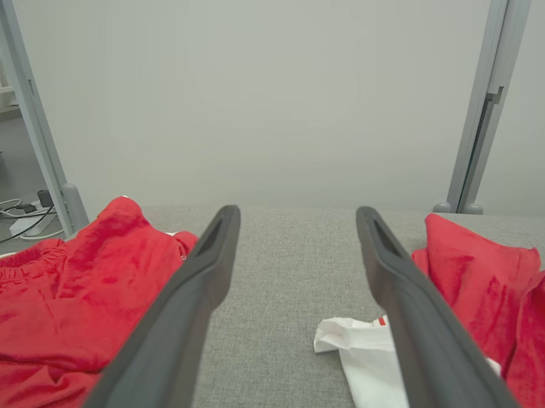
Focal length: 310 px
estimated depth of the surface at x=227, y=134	71cm
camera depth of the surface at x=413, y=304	7cm
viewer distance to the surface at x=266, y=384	21cm
